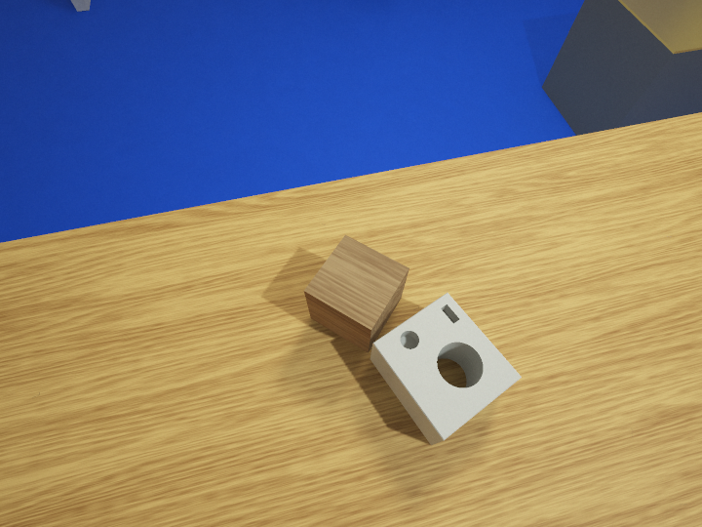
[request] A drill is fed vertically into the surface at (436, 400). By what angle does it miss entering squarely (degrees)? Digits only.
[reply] 0
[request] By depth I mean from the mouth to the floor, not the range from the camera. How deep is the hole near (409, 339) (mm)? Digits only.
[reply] 9
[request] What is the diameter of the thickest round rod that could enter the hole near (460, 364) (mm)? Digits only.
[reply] 26
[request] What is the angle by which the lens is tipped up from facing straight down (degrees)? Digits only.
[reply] 29
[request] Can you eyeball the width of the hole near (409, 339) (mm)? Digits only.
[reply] 11
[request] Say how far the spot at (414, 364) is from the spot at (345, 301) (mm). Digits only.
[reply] 54
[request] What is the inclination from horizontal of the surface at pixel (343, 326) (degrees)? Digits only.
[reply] 90
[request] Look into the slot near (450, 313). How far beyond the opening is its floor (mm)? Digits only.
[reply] 9
